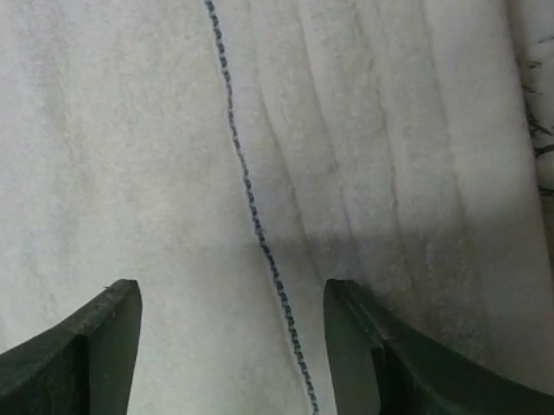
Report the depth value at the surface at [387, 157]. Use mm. 135 millimeters
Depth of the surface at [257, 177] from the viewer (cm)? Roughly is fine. 16 centimeters
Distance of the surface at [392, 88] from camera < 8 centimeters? no
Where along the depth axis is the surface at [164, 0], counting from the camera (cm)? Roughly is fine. 16 centimeters
